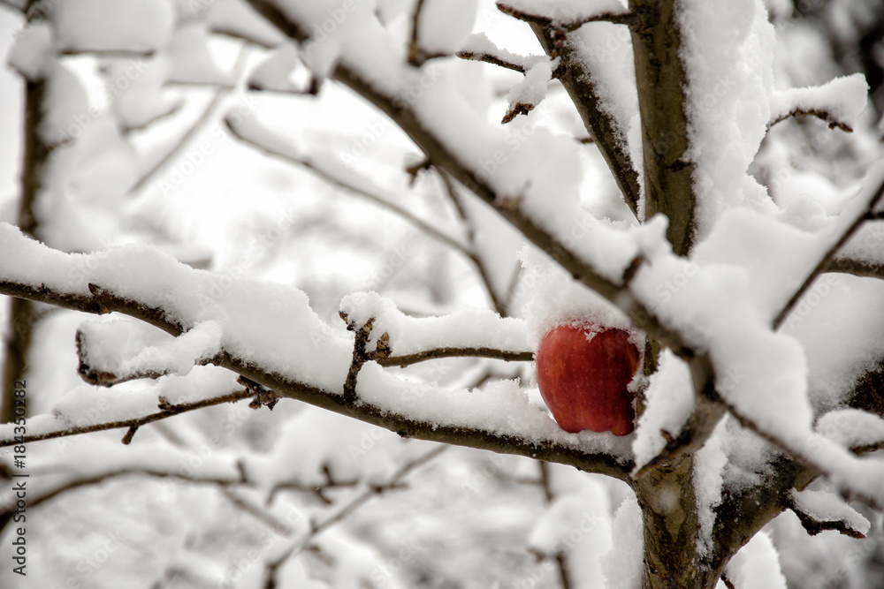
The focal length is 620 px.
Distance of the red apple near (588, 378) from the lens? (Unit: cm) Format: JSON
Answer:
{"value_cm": 40.8}
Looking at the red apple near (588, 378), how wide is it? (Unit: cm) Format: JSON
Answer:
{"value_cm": 7.0}
